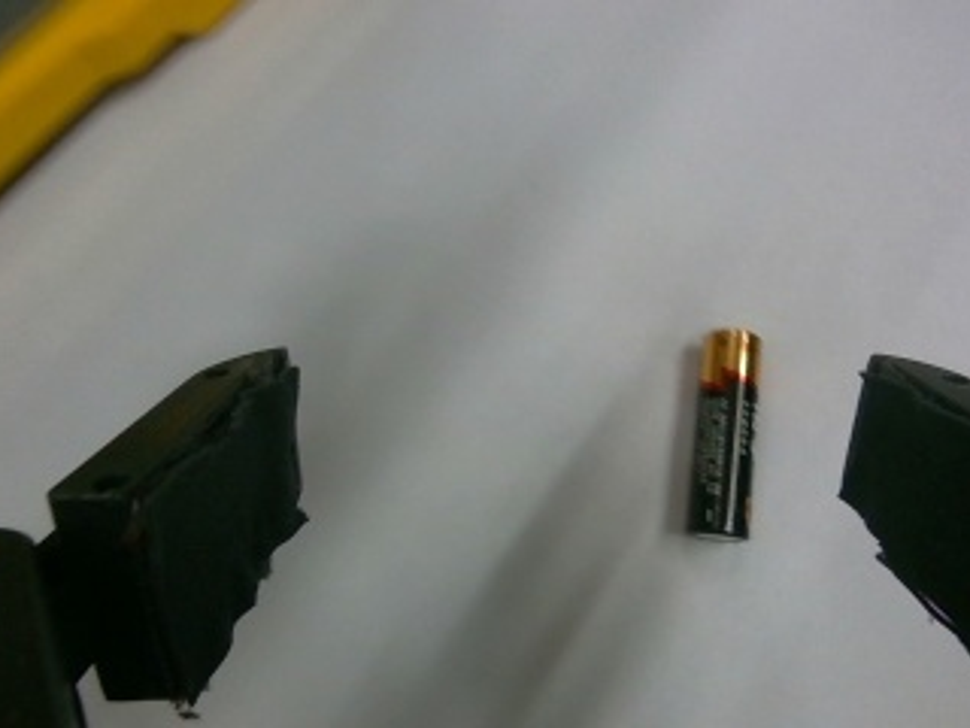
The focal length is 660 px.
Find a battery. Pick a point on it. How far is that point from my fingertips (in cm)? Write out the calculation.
Where the fingertips would meet: pixel (568, 408), depth ≈ 11.4 cm
Battery: pixel (732, 344), depth ≈ 15.6 cm
Ahead = object depth - fingertip depth = 15.6 - 11.4 = 4.2 cm
Right of the fingertips ≈ 4.2 cm
Down from the fingertips ≈ -1.2 cm
Distance = √(ahead² + right² + down²) = √(4.2² + 4.2² + (-1.2)²) = 6.1 cm
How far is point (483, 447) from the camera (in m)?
0.161
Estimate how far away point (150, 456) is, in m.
0.069
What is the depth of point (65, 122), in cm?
18.5
